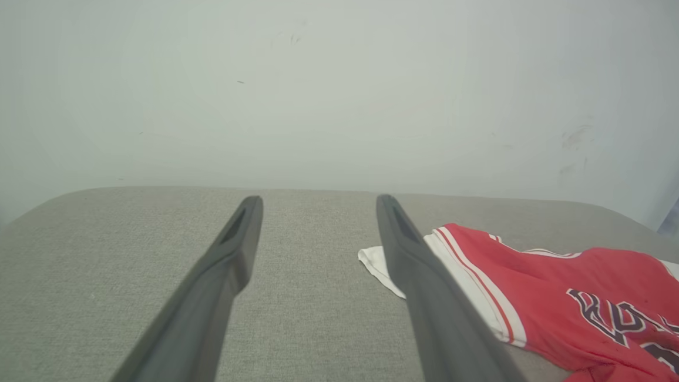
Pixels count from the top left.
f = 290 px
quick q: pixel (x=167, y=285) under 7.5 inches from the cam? No.
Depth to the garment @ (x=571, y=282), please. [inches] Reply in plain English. 12.3 inches, roughly.
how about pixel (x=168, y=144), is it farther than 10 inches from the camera Yes.
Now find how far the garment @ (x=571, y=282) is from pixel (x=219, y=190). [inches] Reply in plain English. roughly 19.4 inches
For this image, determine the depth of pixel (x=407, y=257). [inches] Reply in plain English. Maybe 3.1 inches.
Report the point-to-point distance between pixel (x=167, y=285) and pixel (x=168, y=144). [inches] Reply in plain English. About 16.6 inches apart.
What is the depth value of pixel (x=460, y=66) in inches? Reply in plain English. Pixel (x=460, y=66) sits about 24.3 inches away.
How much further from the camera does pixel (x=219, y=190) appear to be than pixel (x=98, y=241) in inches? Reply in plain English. By about 6.3 inches.
